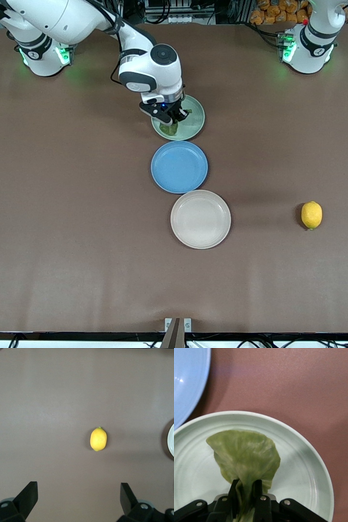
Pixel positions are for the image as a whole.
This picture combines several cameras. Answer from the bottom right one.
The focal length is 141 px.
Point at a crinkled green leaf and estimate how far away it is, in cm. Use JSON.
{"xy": [244, 454], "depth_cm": 13.7}
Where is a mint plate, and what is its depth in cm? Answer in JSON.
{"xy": [302, 468], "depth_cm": 15.2}
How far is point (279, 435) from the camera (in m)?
0.139
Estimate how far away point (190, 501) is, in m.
0.161
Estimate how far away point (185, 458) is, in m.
0.146
